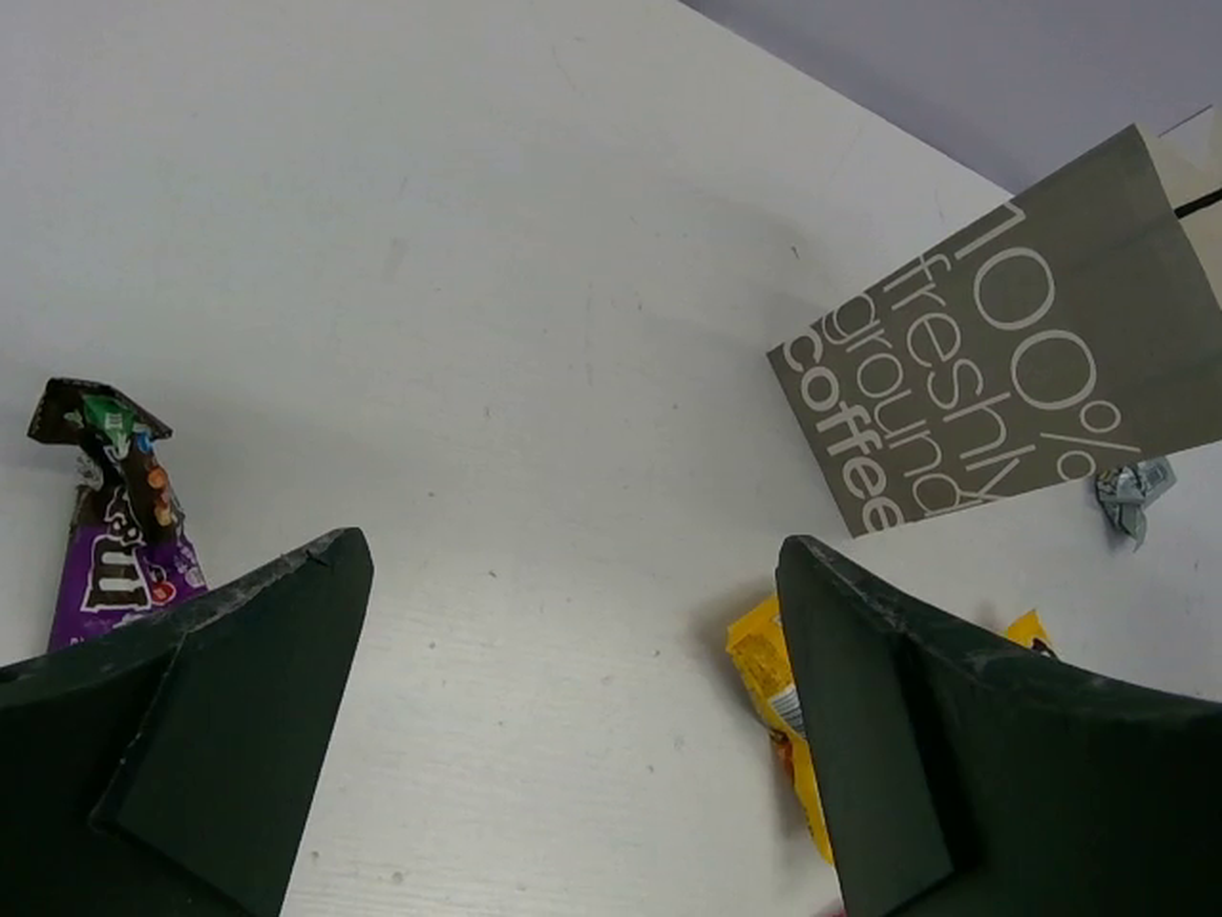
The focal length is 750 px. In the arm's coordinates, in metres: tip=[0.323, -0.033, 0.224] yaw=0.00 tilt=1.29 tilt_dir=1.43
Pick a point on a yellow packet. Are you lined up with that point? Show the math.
Yellow packet: at (757, 650)
Going straight down, the gripper lands at: (371, 661)
Gap right in the image ≈ 0.181 m
Gap up in the image ≈ 0.013 m
Image right, in the arm's axes = (cos(yaw), sin(yaw)) = (cos(0.00), sin(0.00)) = (1.000, 0.000)
Image up, in the arm's axes = (-sin(yaw), cos(yaw)) = (0.000, 1.000)
Move = gap right × image right + gap up × image up = 0.181 × (1.000, 0.000) + 0.013 × (0.000, 1.000) = (0.181, 0.013) m
New position = tip + move = (0.323, -0.033) + (0.181, 0.013) = (0.504, -0.020) m
Length of the move = √(0.181² + 0.013²) = 0.181 m
Lined up (within 0.02 m)? 0.181 ≥ 0.02, so no
